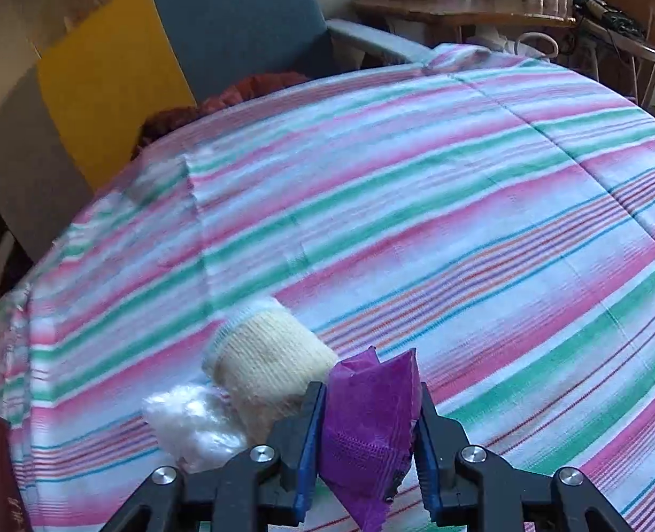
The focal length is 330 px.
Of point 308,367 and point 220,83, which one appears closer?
point 308,367

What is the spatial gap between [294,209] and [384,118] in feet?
0.472

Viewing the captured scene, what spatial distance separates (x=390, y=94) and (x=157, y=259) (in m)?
0.300

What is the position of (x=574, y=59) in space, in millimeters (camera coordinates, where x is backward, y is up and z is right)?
(-989, 1042, 1100)

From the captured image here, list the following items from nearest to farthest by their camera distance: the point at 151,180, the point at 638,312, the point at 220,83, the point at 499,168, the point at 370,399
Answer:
1. the point at 370,399
2. the point at 638,312
3. the point at 499,168
4. the point at 151,180
5. the point at 220,83

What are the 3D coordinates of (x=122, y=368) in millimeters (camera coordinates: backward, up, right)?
(-208, -72, -161)

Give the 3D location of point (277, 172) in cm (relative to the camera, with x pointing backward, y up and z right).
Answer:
(-28.9, 8.5, -4.6)

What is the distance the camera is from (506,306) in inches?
6.47

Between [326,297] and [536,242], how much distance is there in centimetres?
14.2

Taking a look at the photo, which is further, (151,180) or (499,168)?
(151,180)

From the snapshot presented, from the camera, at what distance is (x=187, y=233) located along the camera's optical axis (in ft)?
0.897

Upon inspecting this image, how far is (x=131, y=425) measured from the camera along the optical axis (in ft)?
0.583

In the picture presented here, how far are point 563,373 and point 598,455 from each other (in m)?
0.050

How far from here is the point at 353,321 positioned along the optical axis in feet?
0.609

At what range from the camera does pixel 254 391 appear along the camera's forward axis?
0.131 meters

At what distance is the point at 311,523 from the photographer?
0.400ft

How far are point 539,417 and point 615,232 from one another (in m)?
0.157

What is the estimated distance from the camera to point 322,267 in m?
0.214

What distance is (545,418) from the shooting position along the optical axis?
0.400 feet

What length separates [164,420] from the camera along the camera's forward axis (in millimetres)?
143

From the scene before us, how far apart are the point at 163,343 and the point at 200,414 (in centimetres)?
9.2

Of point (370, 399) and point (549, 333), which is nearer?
point (370, 399)

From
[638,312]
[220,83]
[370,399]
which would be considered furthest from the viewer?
[220,83]
